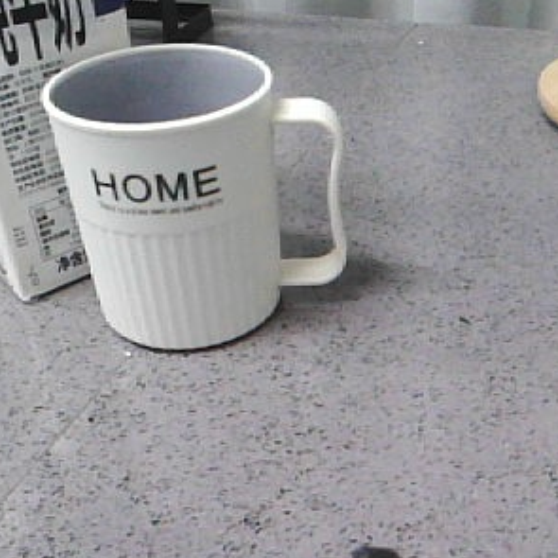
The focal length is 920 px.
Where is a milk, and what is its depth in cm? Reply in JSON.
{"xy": [4, 99], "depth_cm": 34.1}
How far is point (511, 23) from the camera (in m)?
0.664
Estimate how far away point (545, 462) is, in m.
0.304
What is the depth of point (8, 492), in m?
0.302
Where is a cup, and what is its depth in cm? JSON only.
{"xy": [186, 193], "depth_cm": 30.6}
